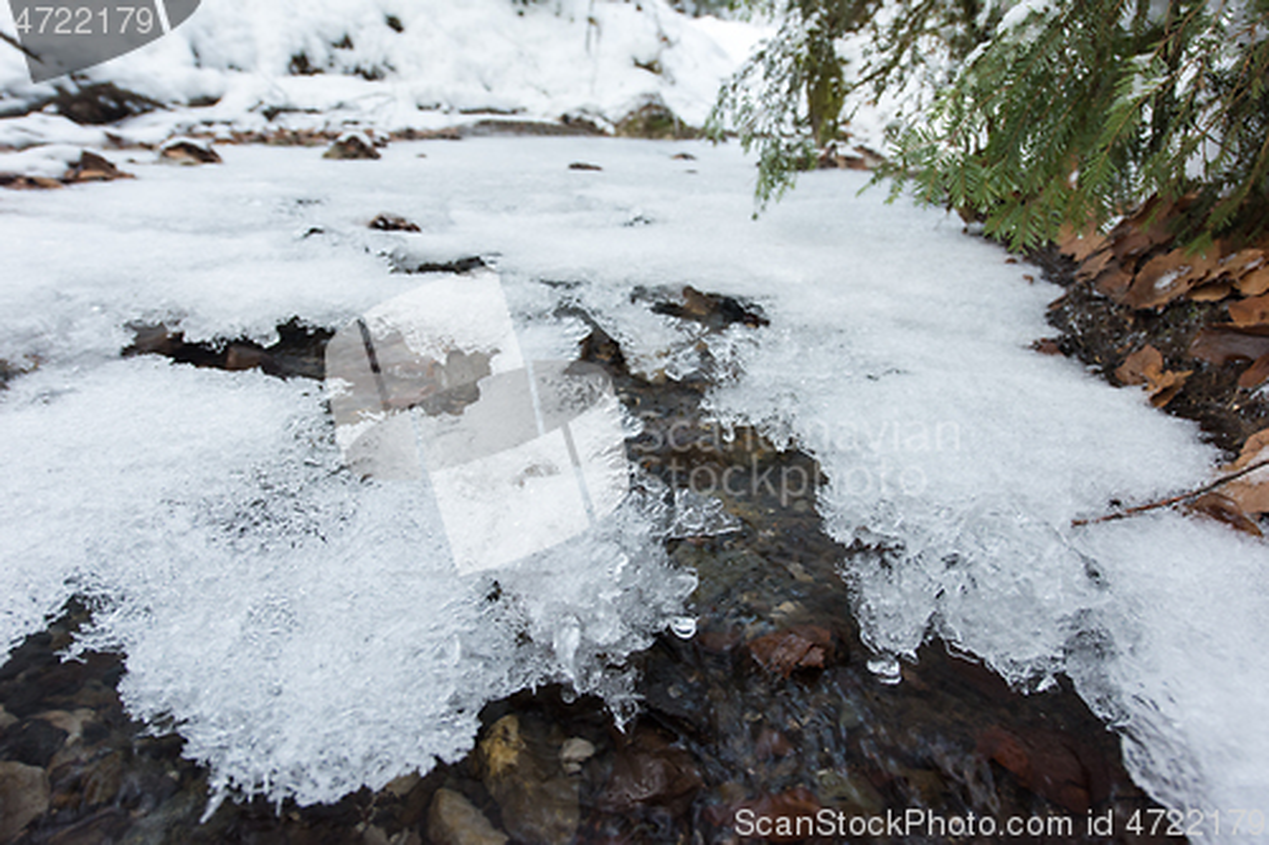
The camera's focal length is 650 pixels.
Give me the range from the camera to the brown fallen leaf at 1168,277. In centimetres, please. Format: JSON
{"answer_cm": 72.6}
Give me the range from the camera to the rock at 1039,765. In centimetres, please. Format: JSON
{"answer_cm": 41.2}
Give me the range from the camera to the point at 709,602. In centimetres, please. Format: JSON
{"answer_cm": 50.1}
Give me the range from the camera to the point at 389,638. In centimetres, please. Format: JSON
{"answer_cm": 44.7}
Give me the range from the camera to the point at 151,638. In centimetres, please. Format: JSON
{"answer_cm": 44.0}
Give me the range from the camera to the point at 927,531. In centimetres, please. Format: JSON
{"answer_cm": 53.6}
